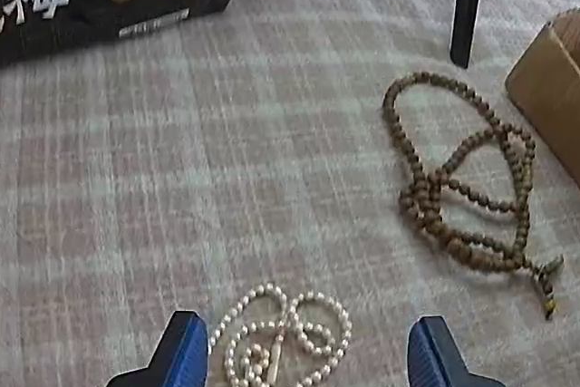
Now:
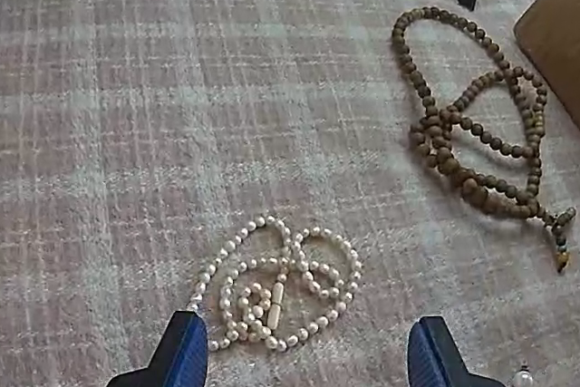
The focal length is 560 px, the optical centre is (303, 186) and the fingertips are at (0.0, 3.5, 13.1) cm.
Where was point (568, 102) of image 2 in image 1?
[559, 151]
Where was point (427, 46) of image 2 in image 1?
[417, 112]
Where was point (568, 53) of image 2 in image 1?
[554, 105]
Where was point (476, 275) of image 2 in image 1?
[462, 328]
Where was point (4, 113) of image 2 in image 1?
[31, 201]
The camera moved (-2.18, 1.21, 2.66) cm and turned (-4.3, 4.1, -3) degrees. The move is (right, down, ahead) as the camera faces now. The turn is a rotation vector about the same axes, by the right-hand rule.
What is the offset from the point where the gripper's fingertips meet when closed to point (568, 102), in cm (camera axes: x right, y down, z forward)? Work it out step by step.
In image 1: (559, 151)
Lens distortion: too large to triangulate
Depth by eye ≈ 31.7 cm
Right of the camera ≈ 16.4 cm
Down from the camera ≈ -5.2 cm
Offset = (right, down, depth) − fingertips = (16.4, -5.2, 31.7) − (0.0, 3.5, 13.1) = (16.4, -8.7, 18.6) cm
Is that point where the fingertips would close? no
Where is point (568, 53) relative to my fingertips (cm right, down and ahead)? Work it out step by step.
In image 1: (554, 105)
Lens distortion: too large to triangulate
Depth by eye ≈ 30.2 cm
Right of the camera ≈ 15.9 cm
Down from the camera ≈ -8.0 cm
Offset = (right, down, depth) − fingertips = (15.9, -8.0, 30.2) − (0.0, 3.5, 13.1) = (15.9, -11.5, 17.1) cm
Is that point where the fingertips would close? no
